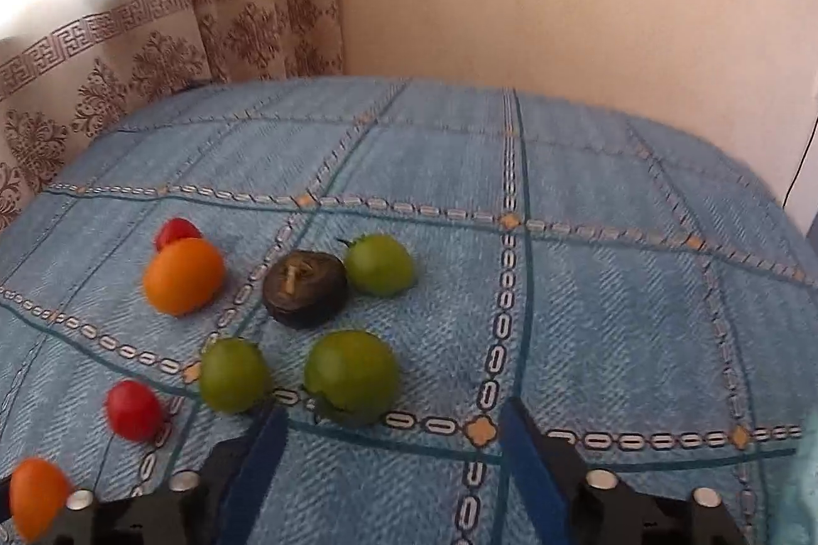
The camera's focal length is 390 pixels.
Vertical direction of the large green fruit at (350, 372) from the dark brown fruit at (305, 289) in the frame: down
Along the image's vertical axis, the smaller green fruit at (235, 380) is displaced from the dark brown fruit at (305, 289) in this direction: down.
